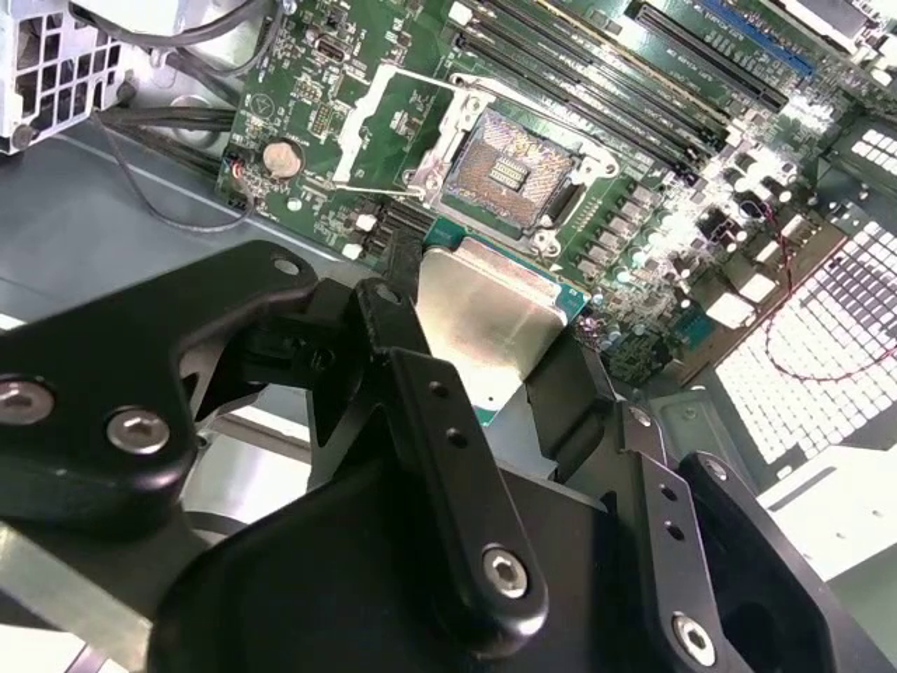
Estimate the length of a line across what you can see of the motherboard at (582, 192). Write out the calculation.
True size ≈ 33.1 cm
Endpoints: (222, 192), (816, 192)
Size in the image = 816 − 222 = 594 px
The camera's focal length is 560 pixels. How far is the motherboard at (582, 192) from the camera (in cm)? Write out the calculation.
Distance from the camera = focal length × true size ÷ size in the image = 560 × 33.1 ÷ 594 = 31.2 cm
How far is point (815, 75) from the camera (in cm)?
26.6
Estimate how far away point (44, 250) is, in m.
0.226
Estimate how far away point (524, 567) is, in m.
0.065
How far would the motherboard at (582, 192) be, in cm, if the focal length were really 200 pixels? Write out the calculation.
Distance from the camera = focal length × true size ÷ size in the image = 200 × 33.1 ÷ 594 = 11.1 cm
